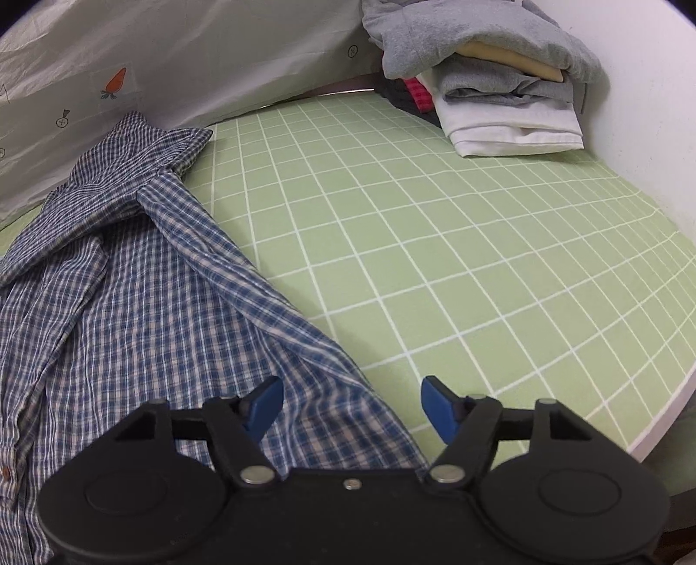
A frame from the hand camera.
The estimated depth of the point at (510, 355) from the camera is one hundred ninety-four millimetres.
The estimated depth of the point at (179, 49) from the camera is three hundred forty-five millimetres.
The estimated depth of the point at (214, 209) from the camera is three hundred millimetres.
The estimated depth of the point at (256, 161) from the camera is three hundred sixty millimetres.
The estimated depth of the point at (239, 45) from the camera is three hundred eighty-six millimetres.
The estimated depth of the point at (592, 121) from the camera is three hundred seventy-seven millimetres.
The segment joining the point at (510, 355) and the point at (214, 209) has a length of two hundred ninety-eight millimetres.
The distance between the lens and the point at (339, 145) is three hundred seventy-eight millimetres.
